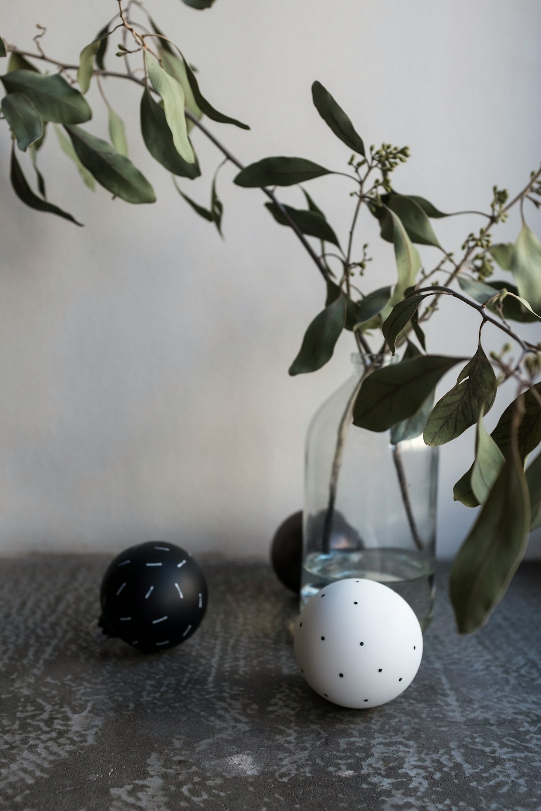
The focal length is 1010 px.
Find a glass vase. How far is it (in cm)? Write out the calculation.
Pixel: (368, 500)
Endpoints: (353, 357), (422, 627)
Span in the image = √((422 − 353)² + (627 − 357)²) = 279 px
Actual span ≈ 21.3 cm
Distance from the camera = focal length × actual span / span in the image = 1010 × 21.3 / 279 = 77.1 cm
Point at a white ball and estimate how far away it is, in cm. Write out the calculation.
Pixel: (358, 643)
Endpoints: (315, 594), (400, 692)
Span in the image = √((400 − 315)² + (692 − 594)²) = 130 px
Actual span ≈ 8.2 cm
Distance from the camera = focal length × actual span / span in the image = 1010 × 8.2 / 130 = 63.7 cm
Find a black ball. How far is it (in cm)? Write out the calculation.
Pixel: (153, 596)
Endpoints: (114, 636), (190, 555)
Span in the image = √((190 − 114)² + (636 − 555)²) = 111 px
Actual span ≈ 7.8 cm
Distance from the camera = focal length × actual span / span in the image = 1010 × 7.8 / 111 = 71.0 cm
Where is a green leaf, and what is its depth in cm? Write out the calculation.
Pixel: (492, 549)
Endpoints: (462, 632), (516, 450)
Span in the image = √((516 − 462)² + (632 − 450)²) = 190 px
Actual span ≈ 9.2 cm
Distance from the camera = focal length × actual span / span in the image = 1010 × 9.2 / 190 = 48.9 cm
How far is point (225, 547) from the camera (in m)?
0.97
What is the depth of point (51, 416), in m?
0.94
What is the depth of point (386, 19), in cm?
89.0
